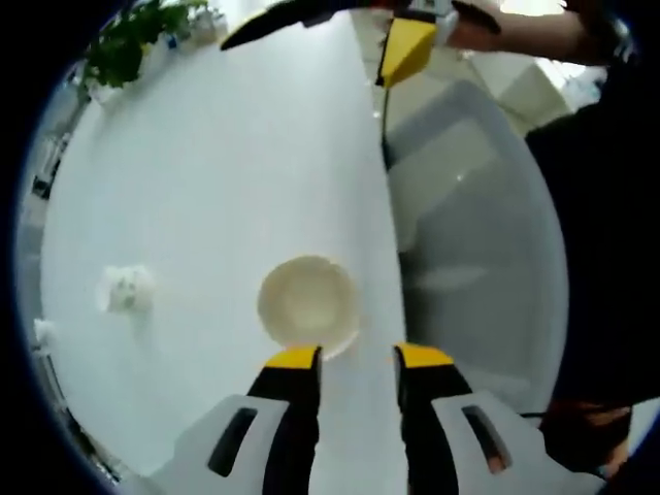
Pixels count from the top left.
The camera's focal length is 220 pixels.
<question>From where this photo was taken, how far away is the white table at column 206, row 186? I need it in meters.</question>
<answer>0.239 meters</answer>
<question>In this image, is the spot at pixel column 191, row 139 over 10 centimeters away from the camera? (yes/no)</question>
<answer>yes</answer>
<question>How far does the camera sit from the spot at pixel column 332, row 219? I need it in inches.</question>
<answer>10.3 inches</answer>
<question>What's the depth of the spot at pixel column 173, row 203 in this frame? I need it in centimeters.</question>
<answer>22.6 centimeters</answer>
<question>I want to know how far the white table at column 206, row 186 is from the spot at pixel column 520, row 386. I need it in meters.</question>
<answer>0.445 meters</answer>
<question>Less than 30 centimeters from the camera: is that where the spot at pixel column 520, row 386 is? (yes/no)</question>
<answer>yes</answer>
